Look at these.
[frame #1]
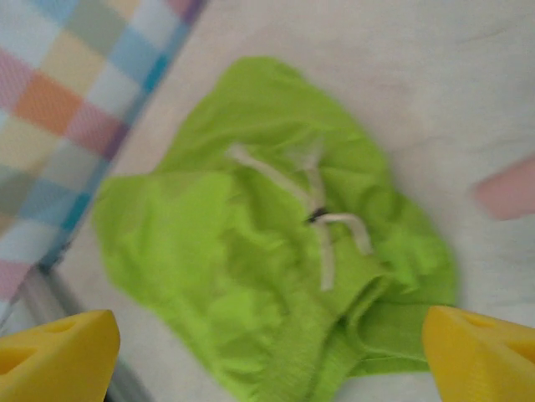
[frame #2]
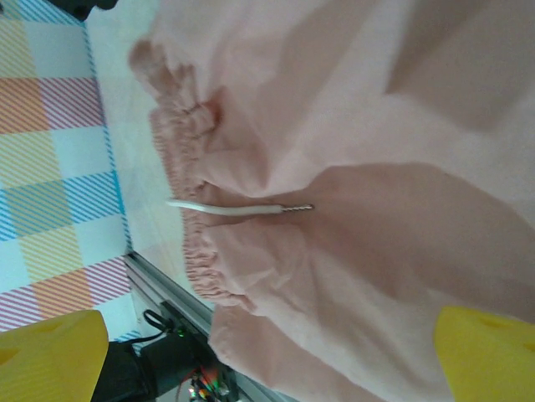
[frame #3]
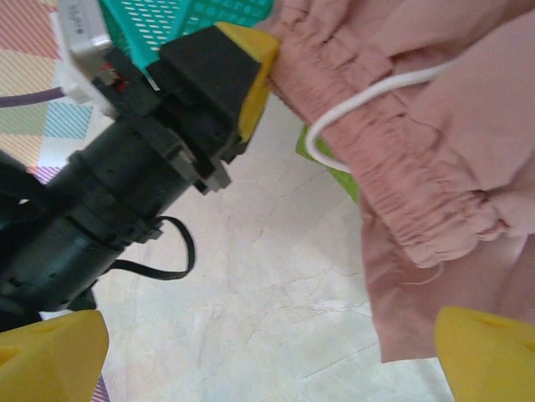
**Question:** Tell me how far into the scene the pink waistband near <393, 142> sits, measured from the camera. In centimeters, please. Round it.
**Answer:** It's 15 cm away.

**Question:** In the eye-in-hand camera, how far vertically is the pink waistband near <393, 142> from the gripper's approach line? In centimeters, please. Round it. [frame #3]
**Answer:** I'd say 3 cm up.

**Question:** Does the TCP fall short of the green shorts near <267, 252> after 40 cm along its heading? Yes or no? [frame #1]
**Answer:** No

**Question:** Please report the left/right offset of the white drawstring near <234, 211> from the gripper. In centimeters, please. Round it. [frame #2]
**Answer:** That's 2 cm to the left.

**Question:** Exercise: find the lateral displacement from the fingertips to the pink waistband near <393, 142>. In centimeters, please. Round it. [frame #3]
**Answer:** Just about 6 cm to the right.

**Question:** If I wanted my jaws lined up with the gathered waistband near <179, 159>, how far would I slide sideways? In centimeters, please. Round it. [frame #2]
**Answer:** About 6 cm to the left.

